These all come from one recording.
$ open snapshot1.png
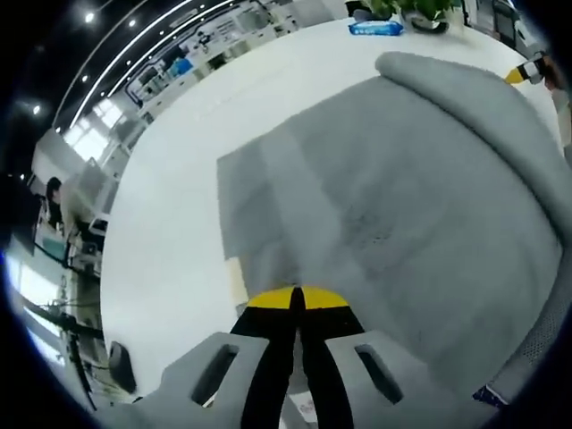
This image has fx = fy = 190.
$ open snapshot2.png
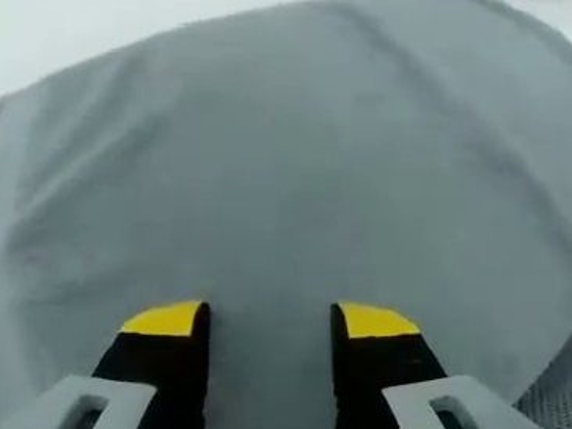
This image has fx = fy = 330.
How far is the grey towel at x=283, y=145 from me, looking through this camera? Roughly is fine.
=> Approx. 18 centimeters
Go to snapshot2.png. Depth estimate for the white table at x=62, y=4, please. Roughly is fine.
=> Approx. 31 centimeters
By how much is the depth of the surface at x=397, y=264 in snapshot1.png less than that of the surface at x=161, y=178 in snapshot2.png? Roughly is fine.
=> 6 centimeters
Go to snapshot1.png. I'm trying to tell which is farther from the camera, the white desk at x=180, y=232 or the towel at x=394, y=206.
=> The white desk
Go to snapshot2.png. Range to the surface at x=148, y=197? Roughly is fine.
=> Approx. 16 centimeters
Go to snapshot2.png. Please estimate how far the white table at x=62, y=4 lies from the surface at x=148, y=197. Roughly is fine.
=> Approx. 39 centimeters
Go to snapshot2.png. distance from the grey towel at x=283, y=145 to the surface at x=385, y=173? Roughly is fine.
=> Approx. 6 centimeters
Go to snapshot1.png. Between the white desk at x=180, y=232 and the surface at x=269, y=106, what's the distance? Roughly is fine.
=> Approx. 22 centimeters
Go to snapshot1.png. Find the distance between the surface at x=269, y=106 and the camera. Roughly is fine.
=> Approx. 26 centimeters
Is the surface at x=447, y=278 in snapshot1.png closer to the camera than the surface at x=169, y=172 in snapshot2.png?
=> Yes
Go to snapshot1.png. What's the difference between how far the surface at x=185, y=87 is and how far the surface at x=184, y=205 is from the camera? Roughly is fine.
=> Approx. 152 centimeters
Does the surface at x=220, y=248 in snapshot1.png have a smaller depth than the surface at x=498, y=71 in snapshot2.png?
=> Yes
